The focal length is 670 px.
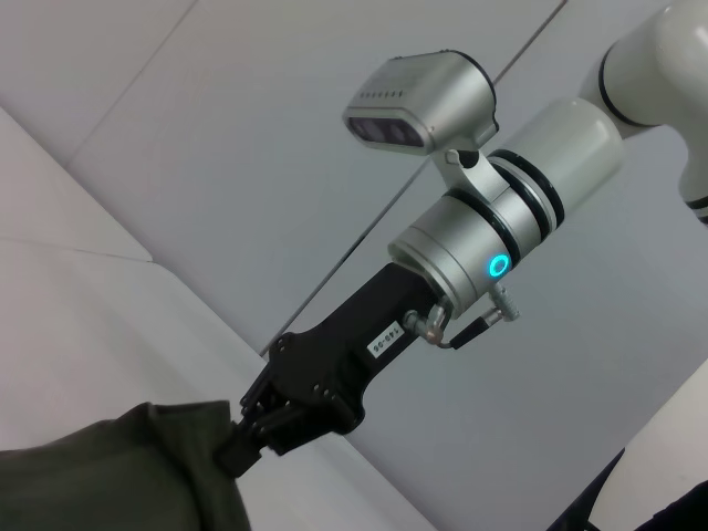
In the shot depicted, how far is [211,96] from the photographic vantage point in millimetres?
884

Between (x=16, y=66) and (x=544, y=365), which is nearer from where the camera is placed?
(x=544, y=365)

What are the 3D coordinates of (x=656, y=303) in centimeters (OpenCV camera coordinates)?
(34.6, 3.8, 76.0)

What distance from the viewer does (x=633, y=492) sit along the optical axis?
7.683 feet

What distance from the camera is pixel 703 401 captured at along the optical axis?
7.577 ft

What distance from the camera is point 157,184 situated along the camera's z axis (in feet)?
2.94

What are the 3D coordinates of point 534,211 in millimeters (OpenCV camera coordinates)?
(106, -33, 382)

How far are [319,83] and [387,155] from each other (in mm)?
130

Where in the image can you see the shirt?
(122, 476)

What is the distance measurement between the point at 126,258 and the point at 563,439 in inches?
21.66

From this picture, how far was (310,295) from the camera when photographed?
84.6 centimetres

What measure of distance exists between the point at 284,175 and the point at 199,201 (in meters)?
0.12

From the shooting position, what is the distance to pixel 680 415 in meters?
2.32

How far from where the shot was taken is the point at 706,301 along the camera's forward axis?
2.459 ft

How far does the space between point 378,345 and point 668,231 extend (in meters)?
0.52

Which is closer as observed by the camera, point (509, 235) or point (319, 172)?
point (509, 235)

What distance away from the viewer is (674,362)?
29.70 inches

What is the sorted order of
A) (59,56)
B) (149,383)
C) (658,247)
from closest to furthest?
(149,383), (658,247), (59,56)
